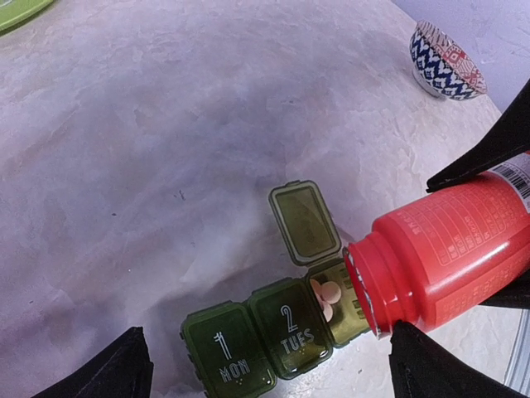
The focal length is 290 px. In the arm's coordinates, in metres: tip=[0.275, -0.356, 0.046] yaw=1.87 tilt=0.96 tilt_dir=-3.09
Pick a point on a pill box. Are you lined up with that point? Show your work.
Pill box: at (227, 354)
Spot straight below the gripper: (256, 343)
Gap right in the image ≈ -0.012 m
Gap up in the image ≈ -0.005 m
Image right, in the arm's axes = (cos(yaw), sin(yaw)) = (cos(1.87), sin(1.87)) = (-0.295, 0.956)
Image up, in the arm's axes = (-sin(yaw), cos(yaw)) = (-0.956, -0.295)
Move = gap right · image right + gap up · image up = -0.012 · (-0.295, 0.956) + (-0.005) · (-0.956, -0.295) = (0.008, -0.010) m
Target = tip + move = (0.275, -0.356) + (0.008, -0.010) = (0.283, -0.366) m
Length of the move = √(0.008² + (-0.010)²) = 0.013 m
Lined up (within 0.02 m)? 0.013 < 0.02, so yes
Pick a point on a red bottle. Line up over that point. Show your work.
Red bottle: at (445, 250)
Spot straight below the gripper: (256, 343)
Gap right in the image ≈ 0.049 m
Gap up in the image ≈ 0.025 m
Image right, in the arm's axes = (cos(yaw), sin(yaw)) = (cos(1.87), sin(1.87)) = (-0.295, 0.956)
Image up, in the arm's axes = (-sin(yaw), cos(yaw)) = (-0.956, -0.295)
Move = gap right · image right + gap up · image up = 0.049 · (-0.295, 0.956) + 0.025 · (-0.956, -0.295) = (-0.038, 0.039) m
Target = tip + move = (0.275, -0.356) + (-0.038, 0.039) = (0.237, -0.317) m
Length of the move = √((-0.038)² + 0.039²) = 0.054 m
Lined up to begin with (within 0.02 m)? 0.054 ≥ 0.02, so no
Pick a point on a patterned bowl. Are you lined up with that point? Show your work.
Patterned bowl: at (444, 70)
Spot straight below the gripper: (256, 343)
Gap right in the image ≈ 0.194 m
Gap up in the image ≈ 0.227 m
Image right, in the arm's axes = (cos(yaw), sin(yaw)) = (cos(1.87), sin(1.87)) = (-0.295, 0.956)
Image up, in the arm's axes = (-sin(yaw), cos(yaw)) = (-0.956, -0.295)
Move = gap right · image right + gap up · image up = 0.194 · (-0.295, 0.956) + 0.227 · (-0.956, -0.295) = (-0.274, 0.118) m
Target = tip + move = (0.275, -0.356) + (-0.274, 0.118) = (0.001, -0.238) m
Length of the move = √((-0.274)² + 0.118²) = 0.298 m
Lined up (within 0.02 m)? 0.298 ≥ 0.02, so no
